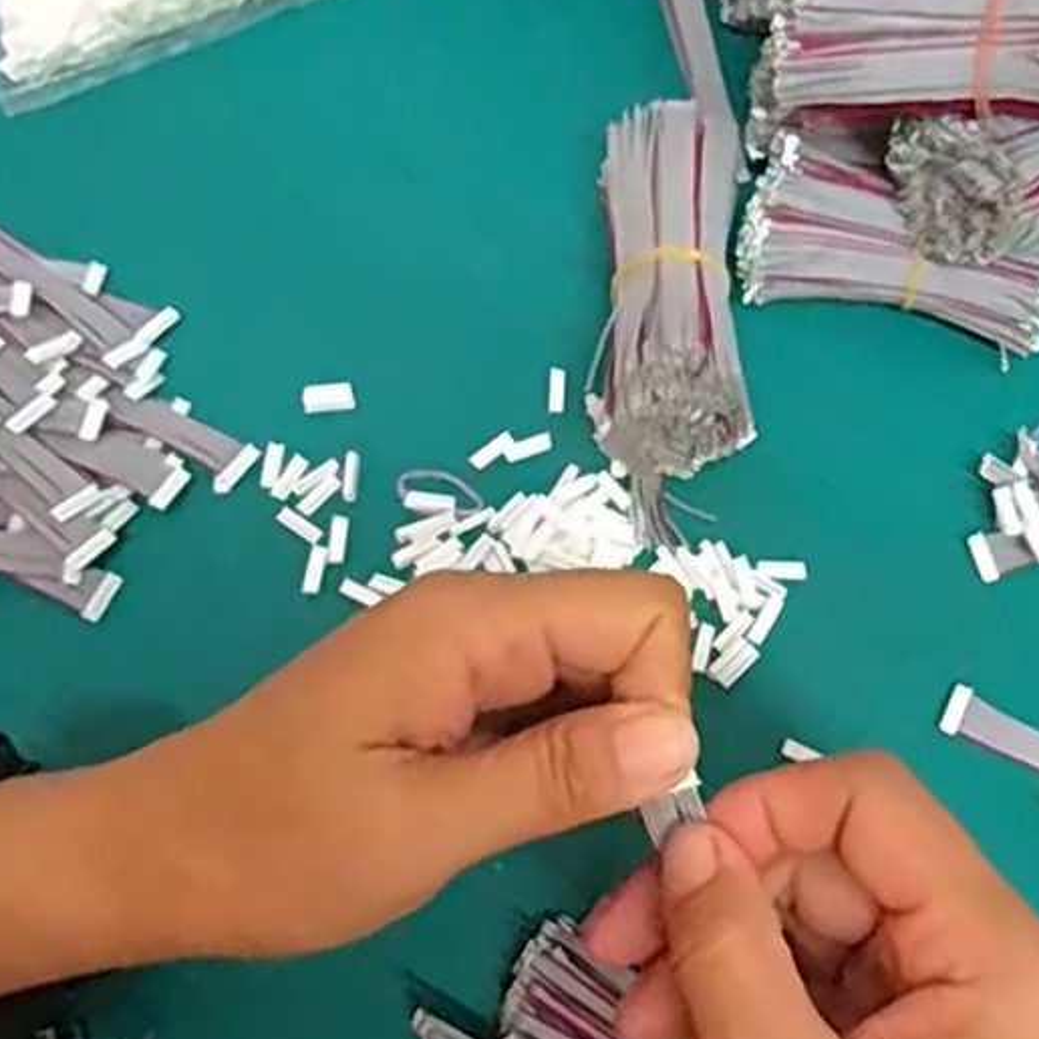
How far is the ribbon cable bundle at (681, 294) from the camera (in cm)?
34.5
